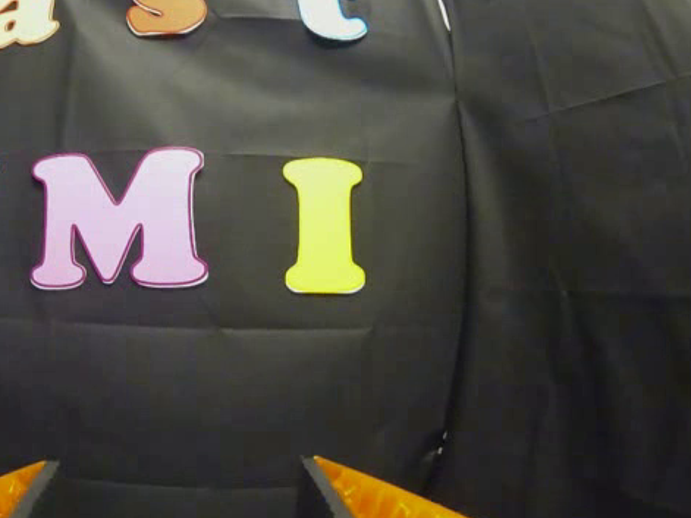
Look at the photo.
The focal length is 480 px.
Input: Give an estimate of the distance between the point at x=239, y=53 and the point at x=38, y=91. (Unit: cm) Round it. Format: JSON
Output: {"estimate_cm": 46}
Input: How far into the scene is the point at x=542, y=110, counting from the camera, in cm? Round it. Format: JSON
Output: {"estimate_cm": 86}
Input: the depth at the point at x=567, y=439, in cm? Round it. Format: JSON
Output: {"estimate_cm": 75}
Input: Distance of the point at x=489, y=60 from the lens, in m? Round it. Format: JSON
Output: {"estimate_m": 0.97}
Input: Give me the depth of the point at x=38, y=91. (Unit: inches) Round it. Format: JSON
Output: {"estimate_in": 33}
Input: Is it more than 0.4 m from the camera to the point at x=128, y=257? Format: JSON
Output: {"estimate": true}
